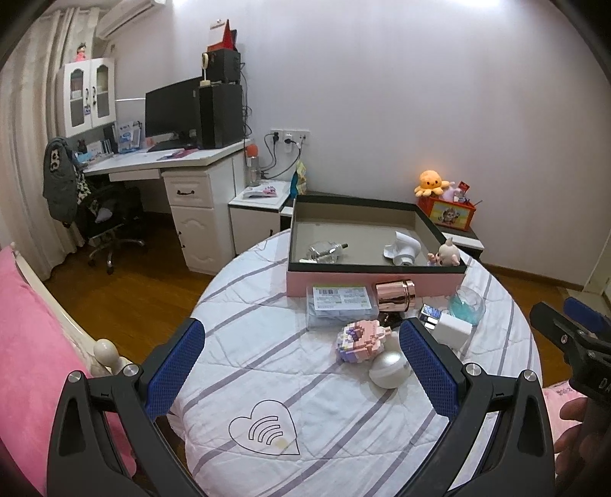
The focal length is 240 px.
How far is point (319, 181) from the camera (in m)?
1.461
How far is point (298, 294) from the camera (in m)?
0.329
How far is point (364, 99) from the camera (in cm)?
111.1
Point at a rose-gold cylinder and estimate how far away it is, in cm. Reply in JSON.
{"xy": [395, 297], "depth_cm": 28.0}
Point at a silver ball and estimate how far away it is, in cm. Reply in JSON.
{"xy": [391, 370], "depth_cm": 20.0}
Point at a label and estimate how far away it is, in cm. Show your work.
Position in the image: (327, 297)
Edge pixels: (313, 298), (369, 298)
Span in the image = 369 - 313 = 56 px
Physical span ≈ 7.2 cm
Depth = focal length × physical span / span in the image = 240 × 7.2 / 56 = 30.9 cm
